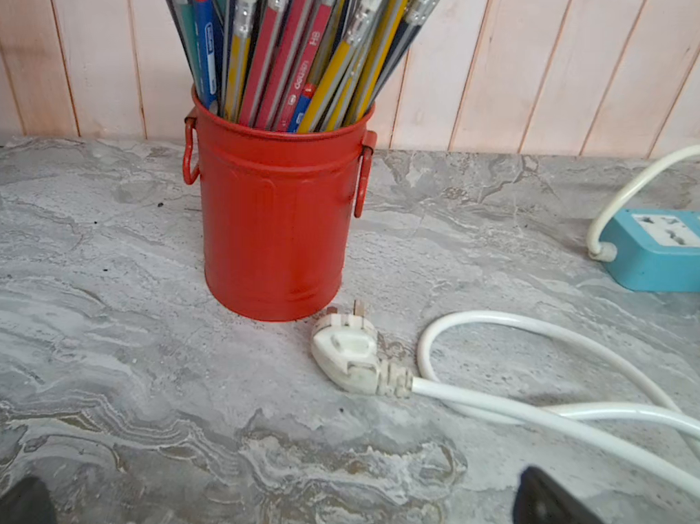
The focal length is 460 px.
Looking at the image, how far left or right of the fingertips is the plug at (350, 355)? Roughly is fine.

Right 0.03 m.

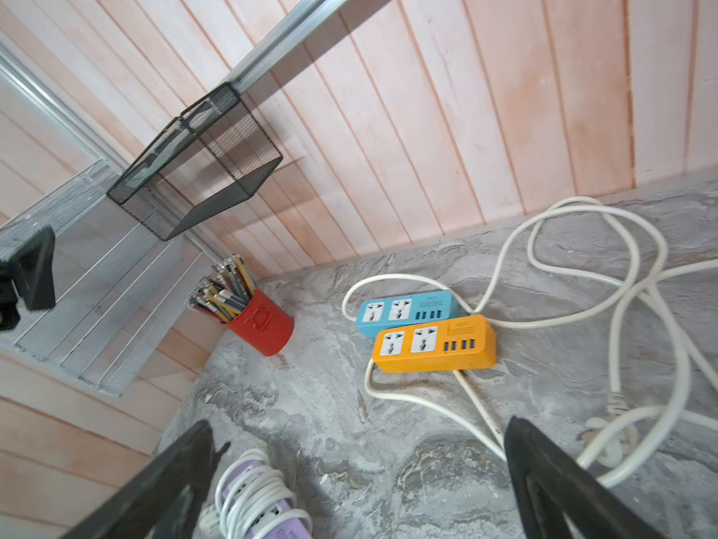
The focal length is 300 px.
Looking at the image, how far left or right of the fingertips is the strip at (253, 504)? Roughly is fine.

Left 0.13 m.

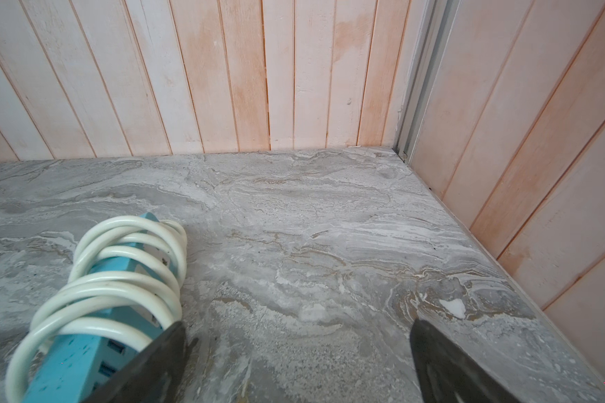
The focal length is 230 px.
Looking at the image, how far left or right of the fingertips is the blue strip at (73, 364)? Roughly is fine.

Left 0.12 m.

